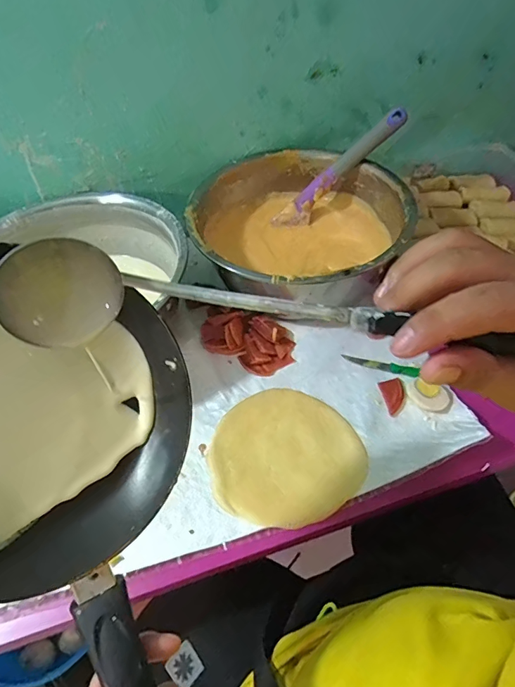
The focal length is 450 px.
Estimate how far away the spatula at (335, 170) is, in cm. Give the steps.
Edge pixels: (285, 225), (404, 109)
Real size: about 25.6 cm
Apparent size = sqrt((404 - 285)^2 + (225 - 109)^2) = 166 px
Distance from the camera = focal length * real size / apparent size = 450 * 25.6 / 166 = 69.4 cm
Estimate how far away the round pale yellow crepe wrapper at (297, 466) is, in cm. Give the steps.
Edge pixels: (206, 459), (369, 459)
Real size: about 18.6 cm
Apparent size = 369 - 206 = 163 px
Distance from the camera = focal length * real size / apparent size = 450 * 18.6 / 163 = 51.3 cm
